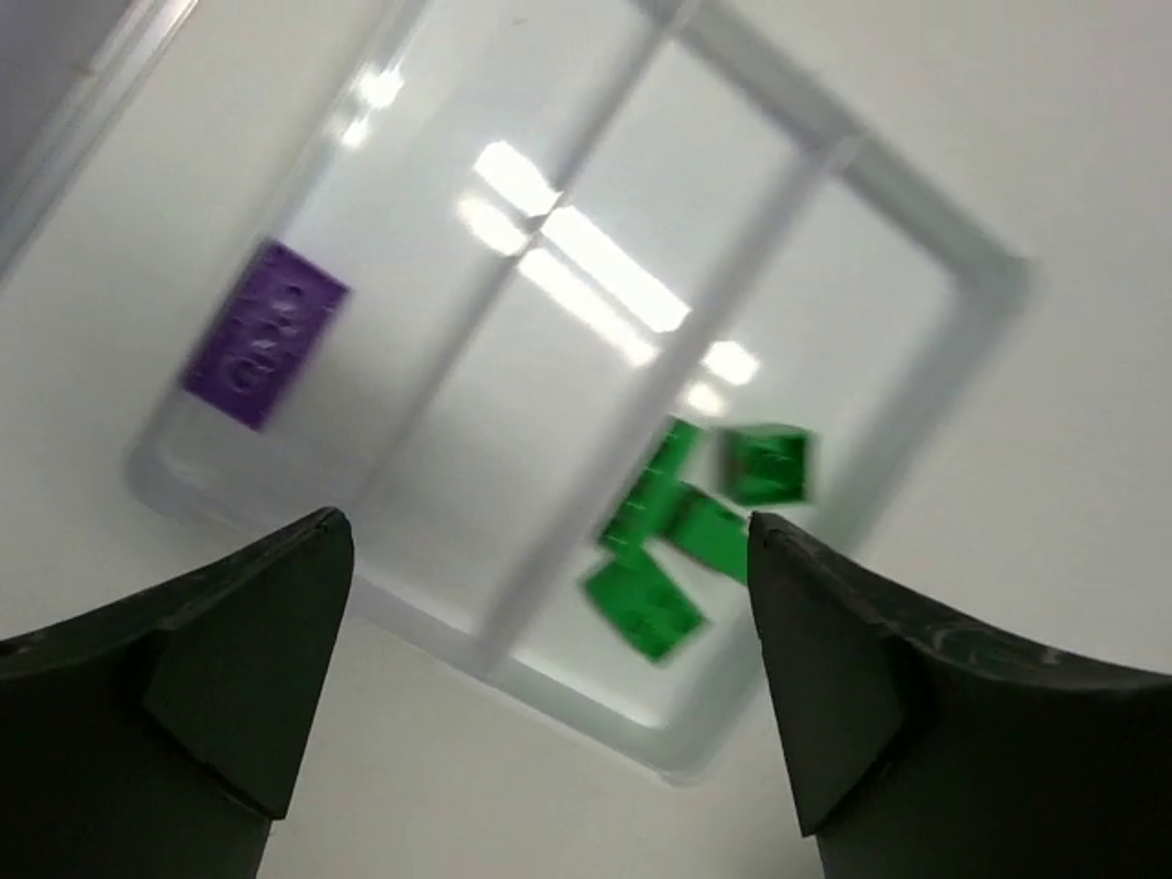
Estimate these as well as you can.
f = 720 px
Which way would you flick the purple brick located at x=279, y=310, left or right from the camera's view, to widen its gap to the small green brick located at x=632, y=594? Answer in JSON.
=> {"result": "left"}
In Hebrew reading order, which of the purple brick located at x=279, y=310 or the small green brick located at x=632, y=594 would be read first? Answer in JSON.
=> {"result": "the small green brick"}
